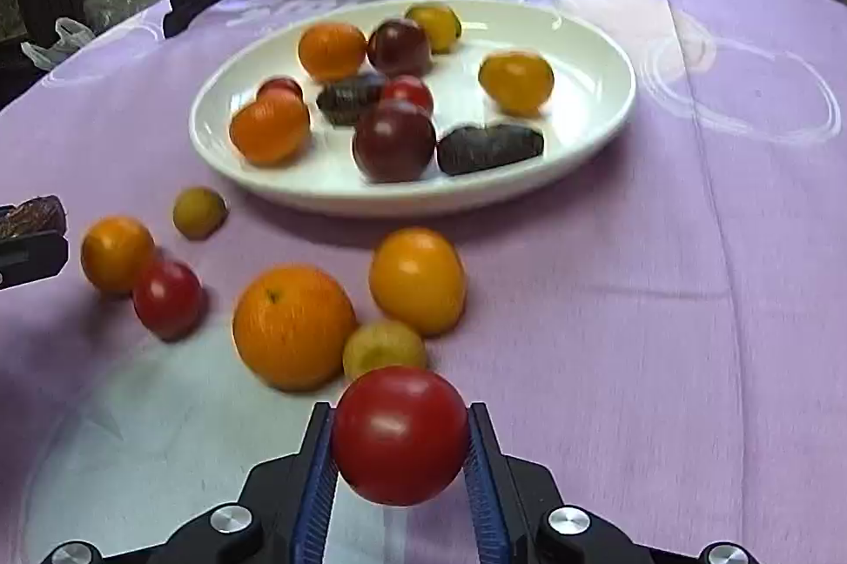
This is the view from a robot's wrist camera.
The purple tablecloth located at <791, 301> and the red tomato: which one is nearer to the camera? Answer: red tomato
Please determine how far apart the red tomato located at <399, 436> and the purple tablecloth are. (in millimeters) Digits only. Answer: 185
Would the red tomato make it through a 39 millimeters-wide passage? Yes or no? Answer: yes
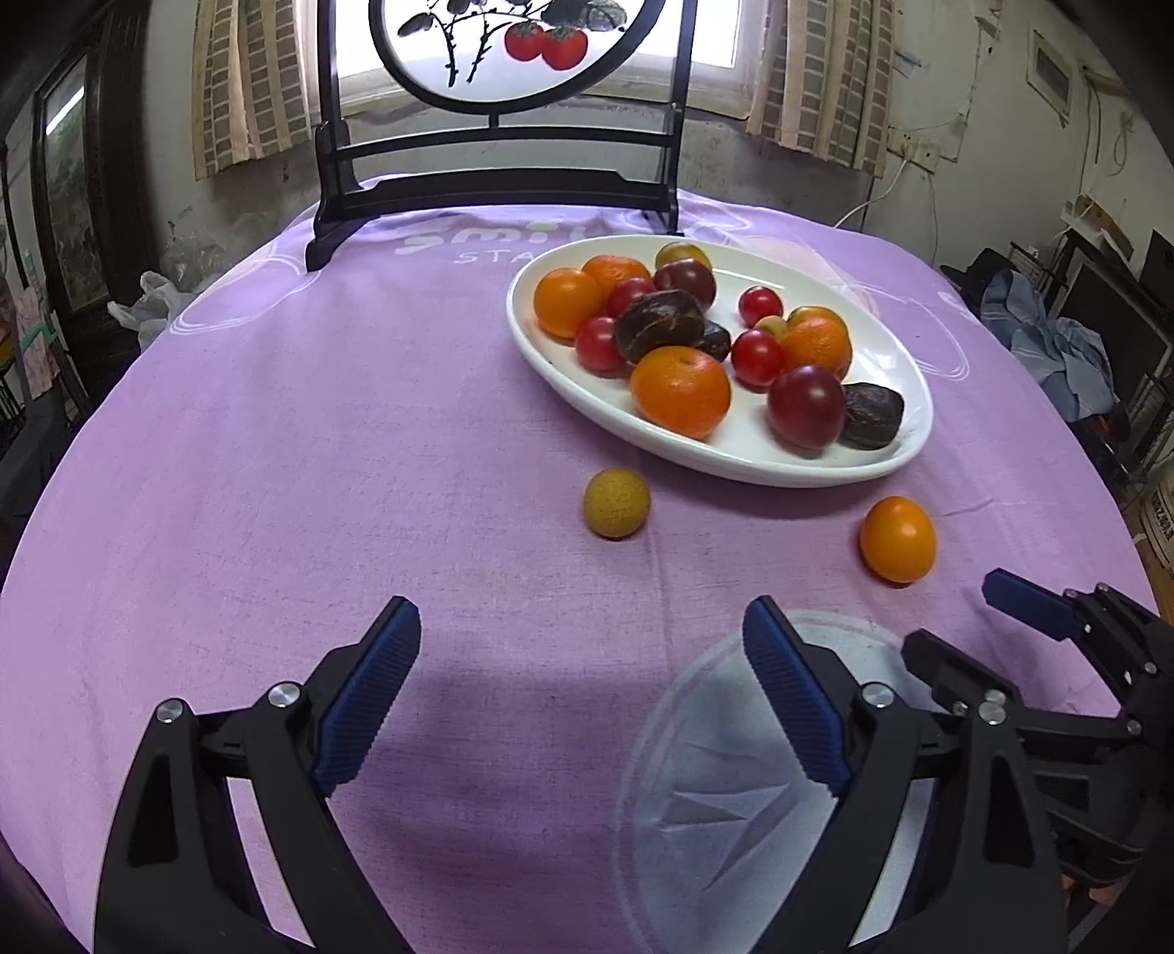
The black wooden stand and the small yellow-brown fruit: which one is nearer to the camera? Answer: small yellow-brown fruit
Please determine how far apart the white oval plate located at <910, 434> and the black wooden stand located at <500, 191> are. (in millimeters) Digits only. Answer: 407
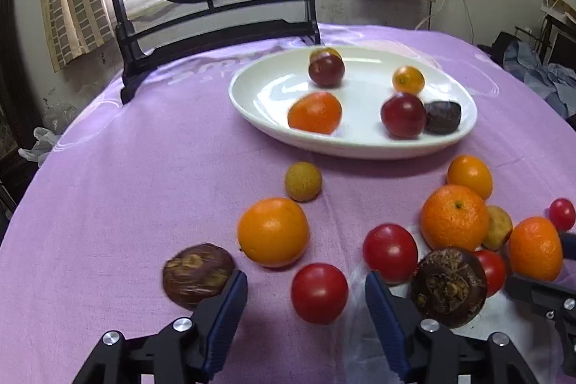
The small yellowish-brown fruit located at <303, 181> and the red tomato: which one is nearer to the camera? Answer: red tomato
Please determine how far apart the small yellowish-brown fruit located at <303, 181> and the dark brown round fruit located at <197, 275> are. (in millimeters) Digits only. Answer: 86
